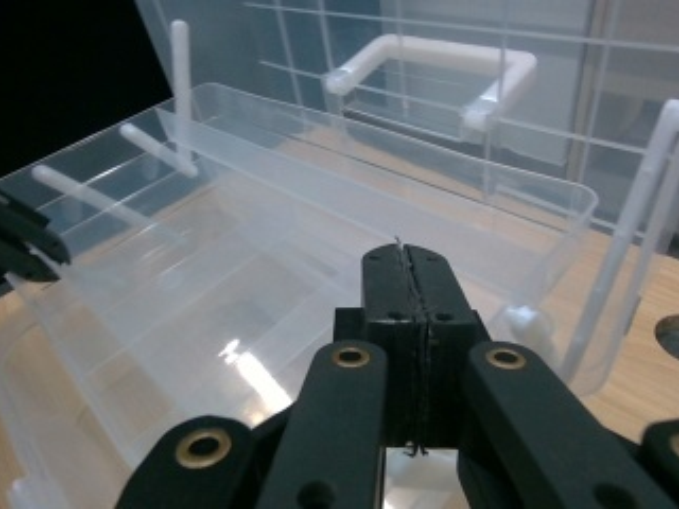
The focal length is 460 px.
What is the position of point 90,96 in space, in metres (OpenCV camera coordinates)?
(-0.352, -0.224, 0.666)

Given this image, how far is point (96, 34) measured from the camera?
64.6 cm

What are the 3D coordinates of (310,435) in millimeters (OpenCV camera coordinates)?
(-3, 23, 57)

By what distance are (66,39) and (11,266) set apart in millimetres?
528

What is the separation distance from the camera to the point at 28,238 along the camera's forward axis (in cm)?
23.4

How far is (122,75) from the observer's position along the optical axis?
68.7 centimetres

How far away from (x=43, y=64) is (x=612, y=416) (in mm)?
740

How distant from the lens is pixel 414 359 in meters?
0.084

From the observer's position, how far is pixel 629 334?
1.145 feet

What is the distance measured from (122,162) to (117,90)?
1.417ft

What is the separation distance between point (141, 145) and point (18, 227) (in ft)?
0.415

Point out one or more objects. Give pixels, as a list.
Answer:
- white swing links [631,206]
- white handle [442,56]
- inner tray [264,244]

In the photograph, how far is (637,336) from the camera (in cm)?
34.5

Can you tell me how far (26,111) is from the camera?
0.618 meters

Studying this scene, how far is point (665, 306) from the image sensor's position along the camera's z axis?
36.1cm
